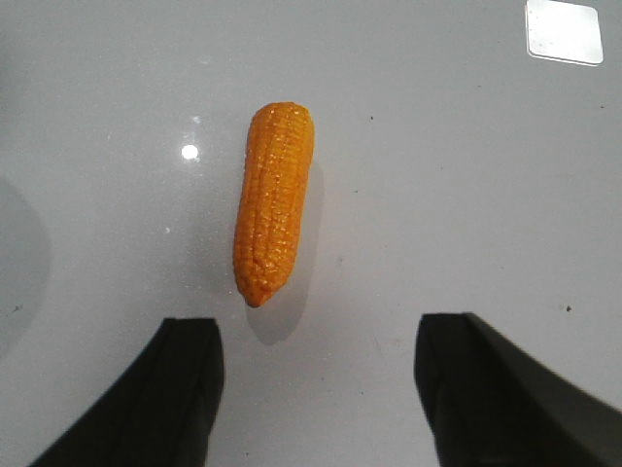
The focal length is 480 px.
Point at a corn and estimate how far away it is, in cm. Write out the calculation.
Position in the image: (279, 143)
Endpoints: (259, 304), (285, 103)
Size in the image = √((285 − 259)² + (304 − 103)²) = 203 px
Real size ≈ 13.1 cm
Distance from the camera = focal length × real size / size in the image = 480 × 13.1 / 203 = 31.0 cm
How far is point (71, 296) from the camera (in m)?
0.295
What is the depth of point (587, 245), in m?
0.333
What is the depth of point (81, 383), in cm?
27.6
